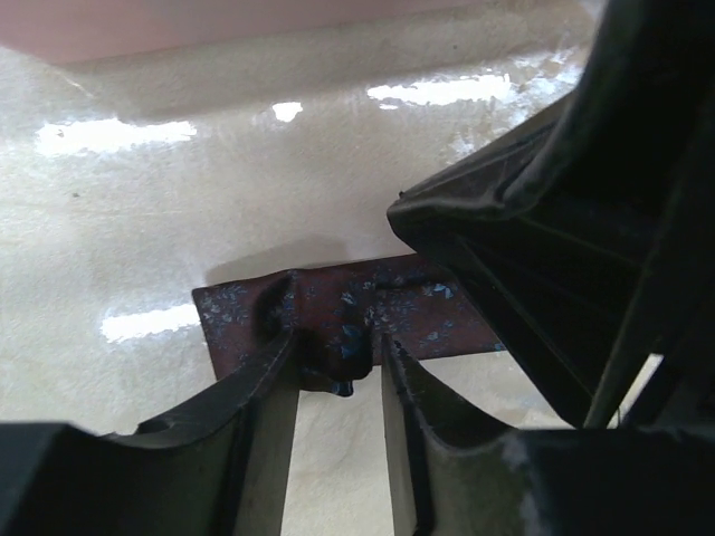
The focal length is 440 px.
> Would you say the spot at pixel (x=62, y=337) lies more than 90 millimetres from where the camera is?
yes
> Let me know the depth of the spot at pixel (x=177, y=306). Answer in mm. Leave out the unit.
163
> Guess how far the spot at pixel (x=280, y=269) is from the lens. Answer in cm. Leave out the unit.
16.7
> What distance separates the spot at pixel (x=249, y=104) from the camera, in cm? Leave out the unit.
15.4
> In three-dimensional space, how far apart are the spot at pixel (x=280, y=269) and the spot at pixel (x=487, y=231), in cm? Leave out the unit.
9.5
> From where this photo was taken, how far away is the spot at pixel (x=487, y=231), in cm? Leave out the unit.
9.3
